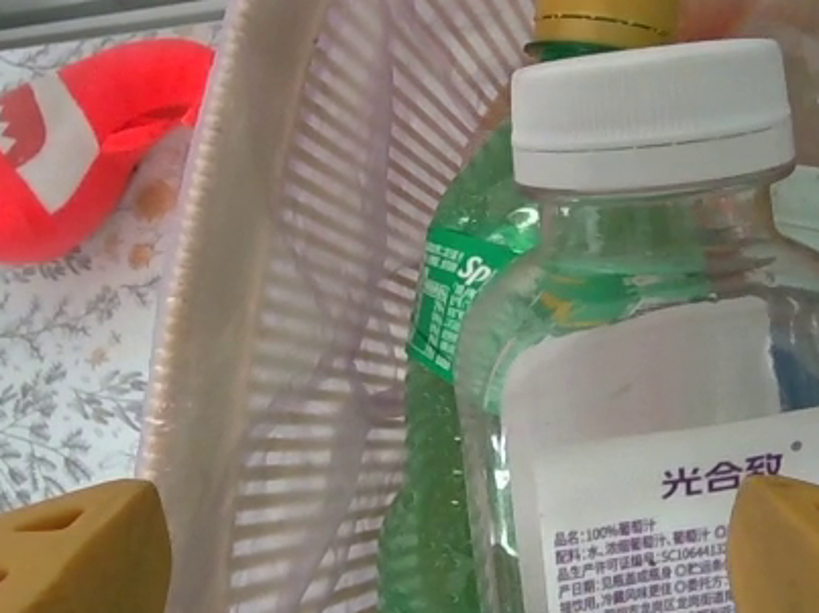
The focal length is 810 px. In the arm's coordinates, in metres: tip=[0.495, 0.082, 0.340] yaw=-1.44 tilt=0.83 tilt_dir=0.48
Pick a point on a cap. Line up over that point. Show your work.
Cap: at (693, 115)
Where the gripper would land: (535, 507)
Error right in the image ≈ 0.031 m
Error up in the image ≈ 0.059 m
Image right, in the arm's axes = (cos(yaw), sin(yaw)) = (cos(-1.44), sin(-1.44)) = (0.130, -0.991)
Image up, in the arm's axes = (-sin(yaw), cos(yaw)) = (0.991, 0.130)
Move = error right * image right + error up * image up = 0.031 * (0.130, -0.991) + 0.059 * (0.991, 0.130) = (0.062, -0.023) m
Goal = tip + move = (0.495, 0.082) + (0.062, -0.023) = (0.557, 0.059) m
Distance to move = sqrt(0.062^2 + (-0.023)^2) = 0.066 m
Lined up to begin with (within 0.02 m)? 0.066 >= 0.02, so no
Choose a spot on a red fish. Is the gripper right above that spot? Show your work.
Red fish: at (31, 172)
Where the gripper would land: (535, 507)
Error right in the image ≈ -0.343 m
Error up in the image ≈ 0.175 m
Image right, in the arm's axes = (cos(yaw), sin(yaw)) = (cos(-1.44), sin(-1.44)) = (0.130, -0.991)
Image up, in the arm's axes = (-sin(yaw), cos(yaw)) = (0.991, 0.130)
Move = error right * image right + error up * image up = -0.343 * (0.130, -0.991) + 0.175 * (0.991, 0.130) = (0.129, 0.363) m
Goal = tip + move = (0.495, 0.082) + (0.129, 0.363) = (0.624, 0.445) m
Distance to move = sqrt(0.129^2 + 0.363^2) = 0.385 m
Lined up (within 0.02 m)? 0.385 >= 0.02, so no
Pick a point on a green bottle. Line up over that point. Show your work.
Green bottle: at (593, 5)
Where the gripper would land: (535, 507)
Error right in the image ≈ 0.015 m
Error up in the image ≈ 0.090 m
Image right, in the arm's axes = (cos(yaw), sin(yaw)) = (cos(-1.44), sin(-1.44)) = (0.130, -0.991)
Image up, in the arm's axes = (-sin(yaw), cos(yaw)) = (0.991, 0.130)
Move = error right * image right + error up * image up = 0.015 * (0.130, -0.991) + 0.090 * (0.991, 0.130) = (0.091, -0.003) m
Goal = tip + move = (0.495, 0.082) + (0.091, -0.003) = (0.586, 0.079) m
Distance to move = sqrt(0.091^2 + (-0.003)^2) = 0.091 m
Lined up to begin with (within 0.02 m)? 0.091 >= 0.02, so no
